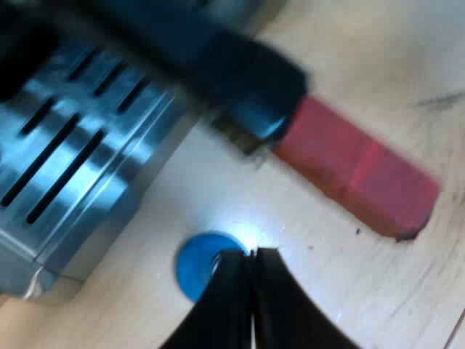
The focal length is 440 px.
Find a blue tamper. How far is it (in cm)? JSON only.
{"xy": [195, 265], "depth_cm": 27.9}
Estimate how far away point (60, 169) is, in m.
0.237
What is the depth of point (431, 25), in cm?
37.1
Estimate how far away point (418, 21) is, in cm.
36.9
